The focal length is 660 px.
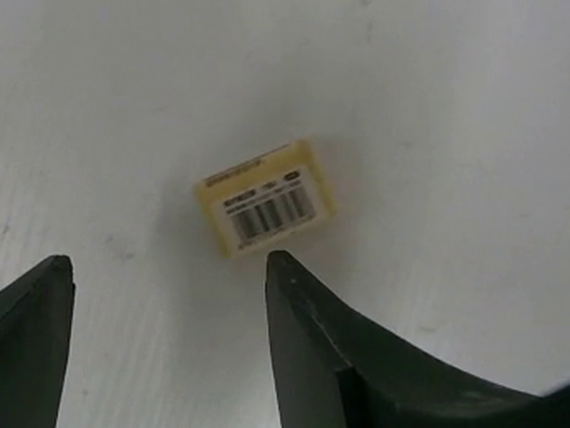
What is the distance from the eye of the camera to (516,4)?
0.183 m

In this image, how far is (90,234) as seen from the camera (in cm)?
18.0

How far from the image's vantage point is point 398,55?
0.182 m

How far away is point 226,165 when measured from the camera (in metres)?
0.181

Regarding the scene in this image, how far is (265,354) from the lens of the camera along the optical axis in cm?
18.5

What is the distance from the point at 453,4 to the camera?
0.596 ft

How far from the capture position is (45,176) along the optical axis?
0.178m

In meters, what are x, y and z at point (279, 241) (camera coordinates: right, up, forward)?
(-0.002, -0.007, 0.182)

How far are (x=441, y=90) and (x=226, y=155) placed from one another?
0.061 m

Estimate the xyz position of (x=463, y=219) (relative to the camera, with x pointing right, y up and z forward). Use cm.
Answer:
(4.7, -0.1, 18.6)

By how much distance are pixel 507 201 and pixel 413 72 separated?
0.043 metres

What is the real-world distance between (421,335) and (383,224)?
0.032 metres

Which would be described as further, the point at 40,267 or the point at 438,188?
the point at 438,188

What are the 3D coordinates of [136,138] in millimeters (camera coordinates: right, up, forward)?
(-41, 21, 179)

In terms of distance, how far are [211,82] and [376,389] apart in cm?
12.2

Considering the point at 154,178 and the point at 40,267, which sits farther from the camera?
the point at 154,178

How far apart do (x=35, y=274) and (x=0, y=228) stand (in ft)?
0.204

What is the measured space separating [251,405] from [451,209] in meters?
0.077

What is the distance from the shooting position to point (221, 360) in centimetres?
18.5

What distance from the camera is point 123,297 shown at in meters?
0.182

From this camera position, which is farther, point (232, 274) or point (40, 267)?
point (232, 274)
